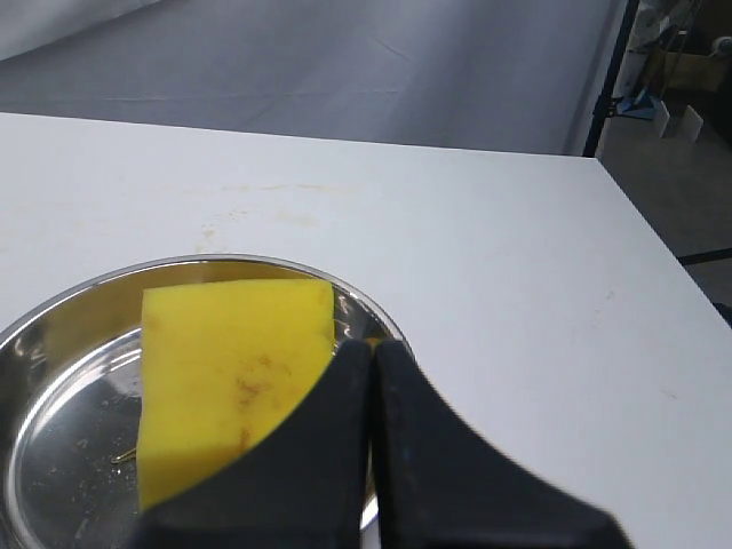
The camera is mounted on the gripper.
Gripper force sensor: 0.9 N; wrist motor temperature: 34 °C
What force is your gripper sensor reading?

0.9 N

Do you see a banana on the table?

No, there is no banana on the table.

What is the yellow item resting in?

A round metal dish

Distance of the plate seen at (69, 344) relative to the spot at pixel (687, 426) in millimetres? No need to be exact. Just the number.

381

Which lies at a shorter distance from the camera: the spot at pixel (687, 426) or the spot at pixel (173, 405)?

spot at pixel (173, 405)

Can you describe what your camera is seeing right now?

A yellow, block-like item sits in a round metal dish on a white table, with the dark gripper in front and a grey surface behind the table.

